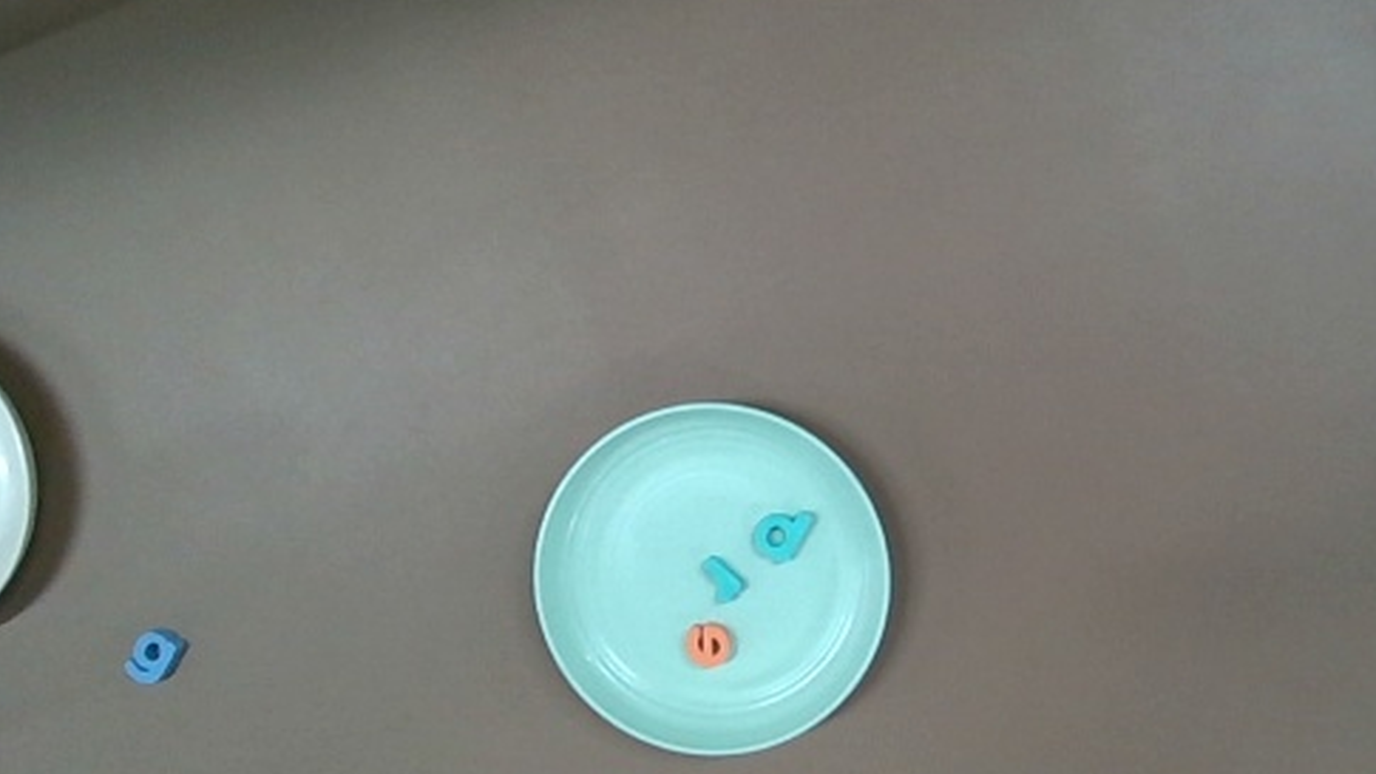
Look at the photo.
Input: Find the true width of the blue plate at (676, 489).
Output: 19.8 cm, roughly.
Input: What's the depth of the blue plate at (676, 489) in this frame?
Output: About 62.4 cm from the camera.
